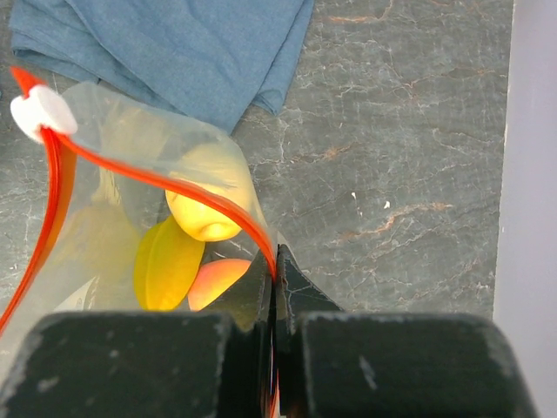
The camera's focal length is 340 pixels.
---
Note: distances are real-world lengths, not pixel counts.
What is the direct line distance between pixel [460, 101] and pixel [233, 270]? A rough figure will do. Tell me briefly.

Approximately 391 millimetres.

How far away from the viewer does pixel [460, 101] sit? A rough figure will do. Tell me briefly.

About 465 millimetres from the camera.

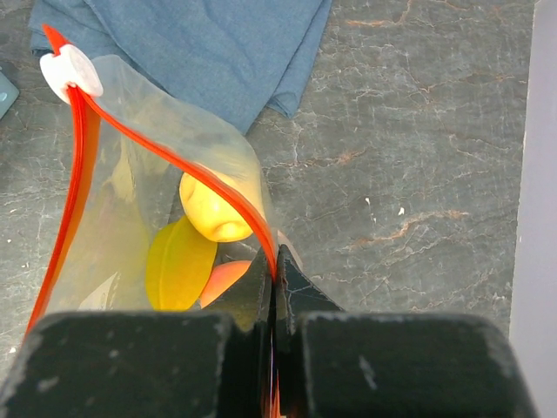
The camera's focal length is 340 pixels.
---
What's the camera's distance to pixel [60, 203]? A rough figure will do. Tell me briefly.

Its depth is about 314 millimetres.

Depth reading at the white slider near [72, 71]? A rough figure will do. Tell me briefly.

102 millimetres or so.

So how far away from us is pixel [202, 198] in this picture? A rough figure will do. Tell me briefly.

Its depth is about 277 millimetres.

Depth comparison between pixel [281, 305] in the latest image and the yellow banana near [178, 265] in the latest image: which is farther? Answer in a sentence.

The yellow banana near [178, 265] in the latest image is the more distant one.

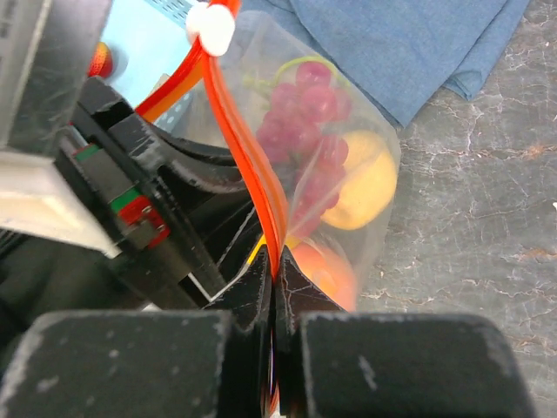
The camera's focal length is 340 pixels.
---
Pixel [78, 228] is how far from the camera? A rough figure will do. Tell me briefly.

Around 78 millimetres.

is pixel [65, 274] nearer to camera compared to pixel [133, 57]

yes

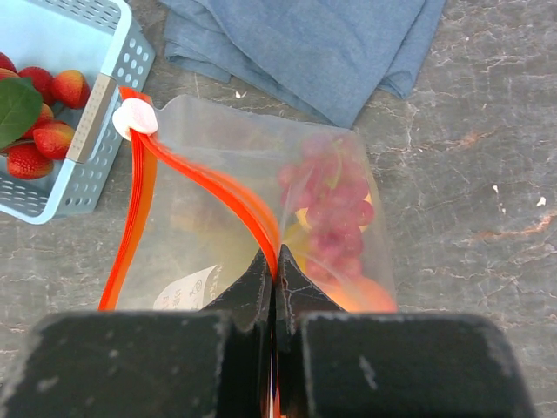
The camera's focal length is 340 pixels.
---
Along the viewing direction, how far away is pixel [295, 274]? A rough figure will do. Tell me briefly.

I'd estimate 107 millimetres.

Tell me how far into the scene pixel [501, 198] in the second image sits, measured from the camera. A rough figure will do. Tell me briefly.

Roughly 454 millimetres.

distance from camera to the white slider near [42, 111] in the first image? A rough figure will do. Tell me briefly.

It's about 96 millimetres away.

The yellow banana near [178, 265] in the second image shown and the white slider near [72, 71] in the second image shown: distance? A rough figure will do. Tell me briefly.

Looks like 194 millimetres.

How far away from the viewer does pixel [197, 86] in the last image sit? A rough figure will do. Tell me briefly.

Around 366 millimetres.

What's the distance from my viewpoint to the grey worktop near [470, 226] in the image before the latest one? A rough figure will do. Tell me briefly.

Roughly 334 millimetres.

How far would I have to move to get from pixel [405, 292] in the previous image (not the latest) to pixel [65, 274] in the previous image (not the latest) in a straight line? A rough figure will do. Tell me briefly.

I'd say 312 millimetres.

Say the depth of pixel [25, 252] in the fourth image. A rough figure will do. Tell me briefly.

380 millimetres, roughly.

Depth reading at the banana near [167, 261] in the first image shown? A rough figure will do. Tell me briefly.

Looks like 286 millimetres.

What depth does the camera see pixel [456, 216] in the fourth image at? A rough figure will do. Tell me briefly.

Approximately 349 millimetres.

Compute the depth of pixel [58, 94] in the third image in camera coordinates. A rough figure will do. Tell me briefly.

Estimated at 62 millimetres.

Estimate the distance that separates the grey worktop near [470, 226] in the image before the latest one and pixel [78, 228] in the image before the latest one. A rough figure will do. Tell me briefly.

I'd say 349 millimetres.

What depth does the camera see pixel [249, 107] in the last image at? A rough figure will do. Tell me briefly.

Depth: 362 millimetres.

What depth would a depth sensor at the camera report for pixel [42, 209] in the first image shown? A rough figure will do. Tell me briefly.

313 millimetres, roughly.

